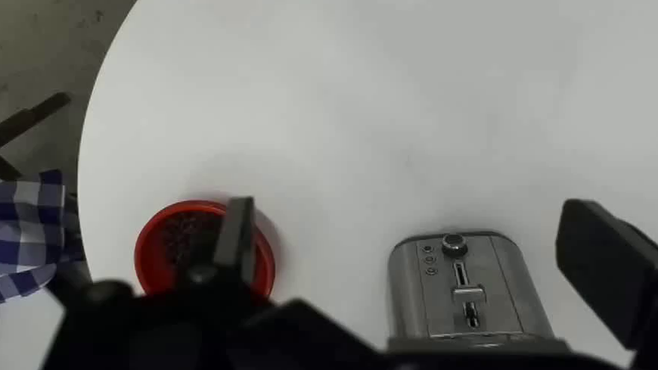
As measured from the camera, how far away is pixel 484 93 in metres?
0.600

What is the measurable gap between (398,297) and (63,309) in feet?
2.314

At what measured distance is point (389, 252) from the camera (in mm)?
691

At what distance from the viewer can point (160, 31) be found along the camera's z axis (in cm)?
60.3

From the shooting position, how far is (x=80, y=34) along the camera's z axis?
146.2 cm

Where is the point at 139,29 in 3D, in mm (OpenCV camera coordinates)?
(-213, -174, 604)

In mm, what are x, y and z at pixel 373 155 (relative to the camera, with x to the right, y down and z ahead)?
(50, -34, 641)

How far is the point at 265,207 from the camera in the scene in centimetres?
68.1

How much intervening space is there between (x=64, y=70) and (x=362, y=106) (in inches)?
47.63

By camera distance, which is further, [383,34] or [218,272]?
[383,34]

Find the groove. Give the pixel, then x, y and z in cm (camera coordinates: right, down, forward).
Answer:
(470, 314), at (13.3, 12.2, 53.9)

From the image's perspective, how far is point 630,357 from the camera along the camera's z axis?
0.720m

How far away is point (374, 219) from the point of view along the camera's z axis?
67.4 centimetres

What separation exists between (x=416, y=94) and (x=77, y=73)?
4.027ft

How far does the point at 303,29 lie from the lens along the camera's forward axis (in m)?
0.589

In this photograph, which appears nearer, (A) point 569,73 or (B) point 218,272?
(B) point 218,272

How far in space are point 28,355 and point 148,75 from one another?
2.506 ft

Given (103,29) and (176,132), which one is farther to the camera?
(103,29)
